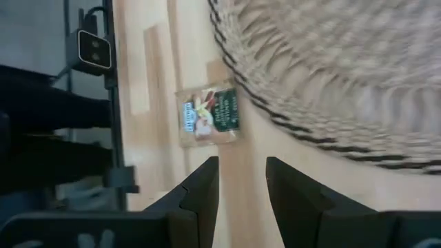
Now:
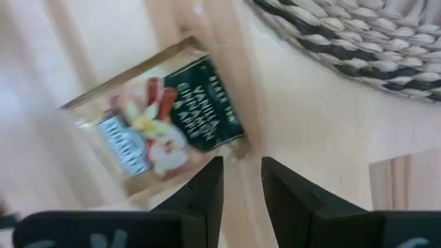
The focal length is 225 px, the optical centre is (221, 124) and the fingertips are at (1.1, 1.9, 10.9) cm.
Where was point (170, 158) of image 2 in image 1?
[204, 129]
